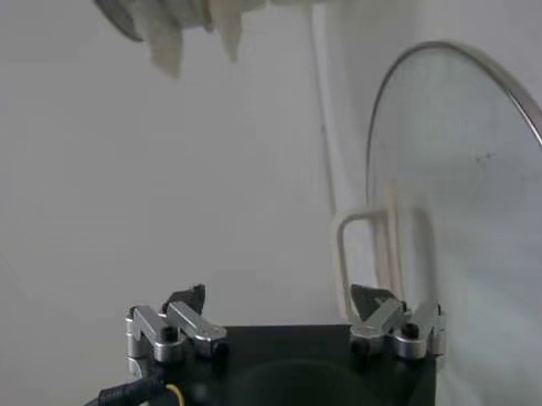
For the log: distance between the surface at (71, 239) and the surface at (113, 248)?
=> Around 3.2 in.
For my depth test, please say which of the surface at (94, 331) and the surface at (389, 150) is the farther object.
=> The surface at (94, 331).
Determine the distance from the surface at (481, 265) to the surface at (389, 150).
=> Around 5.5 in.
